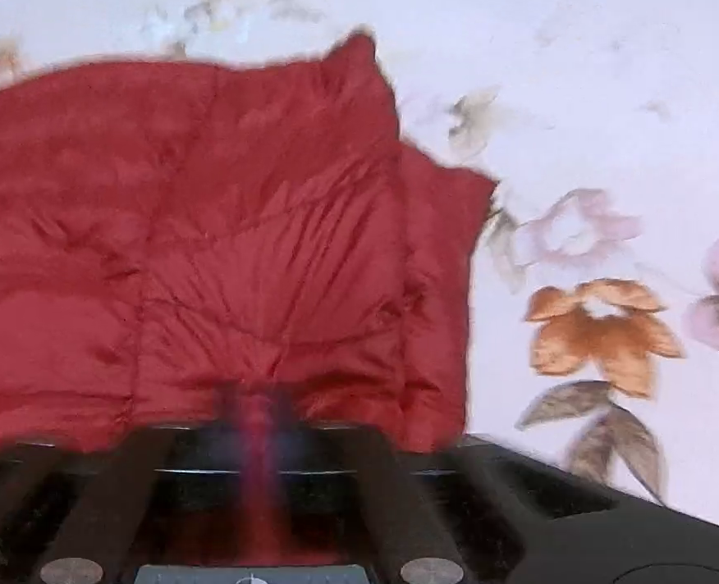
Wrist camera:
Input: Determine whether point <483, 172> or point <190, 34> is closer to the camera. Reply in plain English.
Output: point <483, 172>
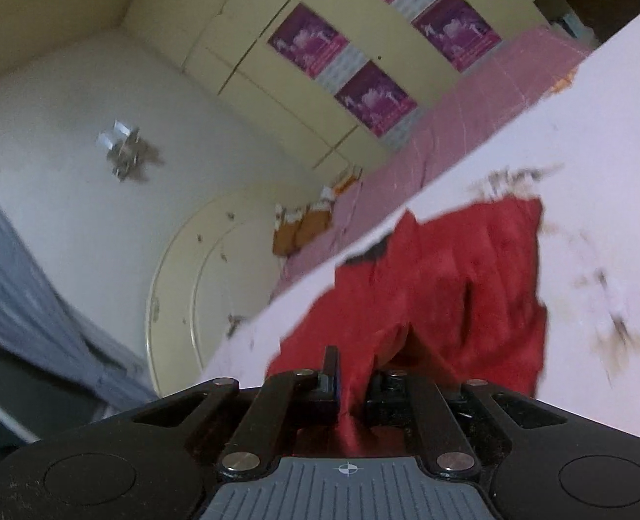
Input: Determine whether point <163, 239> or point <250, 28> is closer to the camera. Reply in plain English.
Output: point <163, 239>
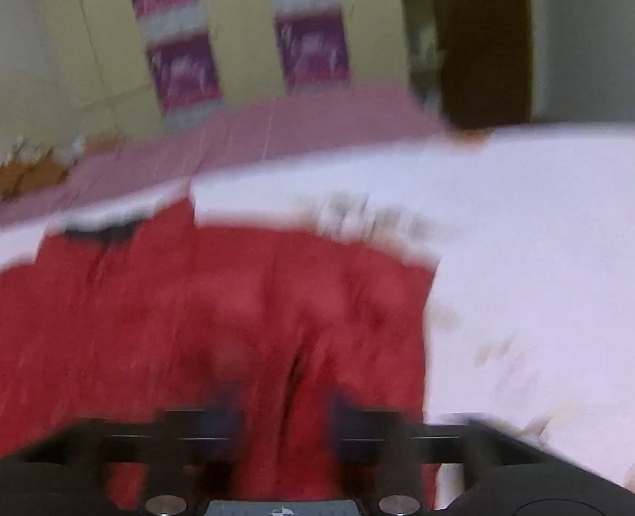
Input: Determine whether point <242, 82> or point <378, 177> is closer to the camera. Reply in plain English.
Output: point <378, 177>
